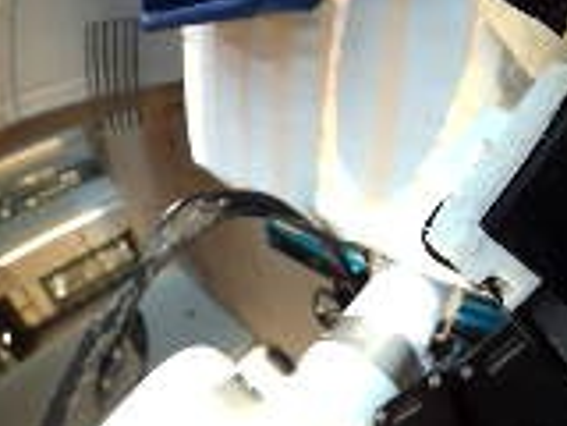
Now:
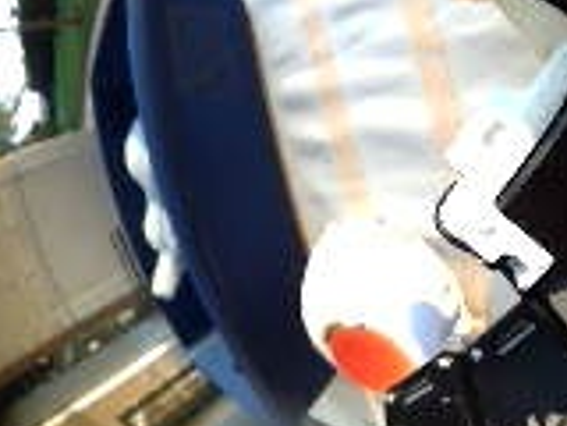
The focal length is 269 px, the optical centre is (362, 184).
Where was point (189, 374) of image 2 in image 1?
[117, 246]
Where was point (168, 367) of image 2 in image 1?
[97, 233]
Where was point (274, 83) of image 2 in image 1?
out of view
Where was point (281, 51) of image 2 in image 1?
out of view
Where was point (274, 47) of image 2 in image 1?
out of view
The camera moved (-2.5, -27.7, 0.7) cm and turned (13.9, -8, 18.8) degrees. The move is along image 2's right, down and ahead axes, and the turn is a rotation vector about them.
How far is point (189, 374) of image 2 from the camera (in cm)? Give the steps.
In image 1: (117, 246)
Lens distortion: too large to triangulate
Depth ≈ 401.6 cm
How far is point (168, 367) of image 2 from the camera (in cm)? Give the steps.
In image 1: (97, 233)
Lens distortion: too large to triangulate
Depth ≈ 379.1 cm
